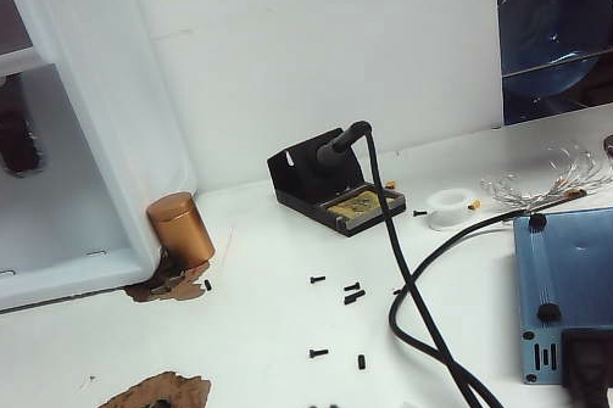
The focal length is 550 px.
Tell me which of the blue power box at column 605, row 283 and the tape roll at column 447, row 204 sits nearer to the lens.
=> The blue power box.
